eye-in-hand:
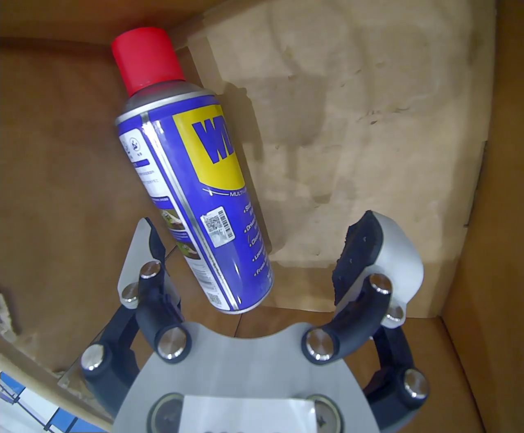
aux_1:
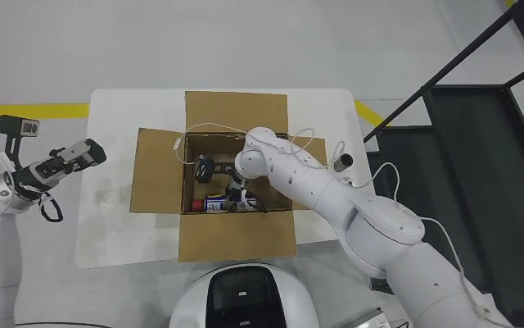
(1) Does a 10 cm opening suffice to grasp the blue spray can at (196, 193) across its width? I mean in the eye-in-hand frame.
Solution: Yes
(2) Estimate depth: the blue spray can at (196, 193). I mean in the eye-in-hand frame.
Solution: 11.1 cm
